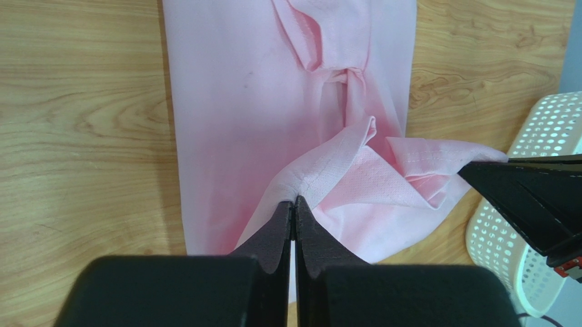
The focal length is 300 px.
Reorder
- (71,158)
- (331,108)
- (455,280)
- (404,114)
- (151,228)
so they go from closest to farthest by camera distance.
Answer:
(455,280) < (71,158) < (151,228) < (331,108) < (404,114)

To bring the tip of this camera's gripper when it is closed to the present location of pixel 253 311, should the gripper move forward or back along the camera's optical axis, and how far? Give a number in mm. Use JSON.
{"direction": "back", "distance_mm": 113}

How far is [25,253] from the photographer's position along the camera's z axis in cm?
16.8

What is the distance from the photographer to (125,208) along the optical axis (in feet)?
0.629

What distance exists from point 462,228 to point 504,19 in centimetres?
29.5

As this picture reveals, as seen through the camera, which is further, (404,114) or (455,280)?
(404,114)

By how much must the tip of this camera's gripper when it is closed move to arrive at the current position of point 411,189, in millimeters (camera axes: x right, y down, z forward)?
(79, -3, 50)

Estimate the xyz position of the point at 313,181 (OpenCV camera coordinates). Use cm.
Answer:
(1.0, 0.8, 15.6)

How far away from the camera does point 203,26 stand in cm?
19.3

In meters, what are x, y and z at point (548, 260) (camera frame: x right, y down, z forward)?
(0.172, 0.064, 0.198)

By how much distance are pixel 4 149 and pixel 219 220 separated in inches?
5.13

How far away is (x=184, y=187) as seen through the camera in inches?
8.24

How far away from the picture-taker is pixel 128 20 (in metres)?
0.171

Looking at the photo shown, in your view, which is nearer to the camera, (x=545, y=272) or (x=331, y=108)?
(x=331, y=108)

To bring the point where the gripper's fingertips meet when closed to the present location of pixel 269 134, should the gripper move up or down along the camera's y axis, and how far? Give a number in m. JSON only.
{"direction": "up", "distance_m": 0.044}

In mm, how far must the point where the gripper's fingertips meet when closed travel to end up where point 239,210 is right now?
96

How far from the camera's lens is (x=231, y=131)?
218 mm

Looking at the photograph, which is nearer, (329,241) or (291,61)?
(329,241)

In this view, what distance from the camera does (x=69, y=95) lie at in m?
0.164

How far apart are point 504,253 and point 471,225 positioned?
0.058m

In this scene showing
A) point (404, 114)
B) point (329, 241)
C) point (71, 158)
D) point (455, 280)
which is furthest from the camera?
point (404, 114)

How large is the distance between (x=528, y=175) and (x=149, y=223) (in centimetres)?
26.5

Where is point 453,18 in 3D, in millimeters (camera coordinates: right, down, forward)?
(177, -166, 327)

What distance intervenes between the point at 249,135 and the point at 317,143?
6.4 centimetres

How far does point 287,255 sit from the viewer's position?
0.077 m

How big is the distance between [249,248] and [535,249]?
0.222 m

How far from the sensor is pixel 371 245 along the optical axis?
266 millimetres
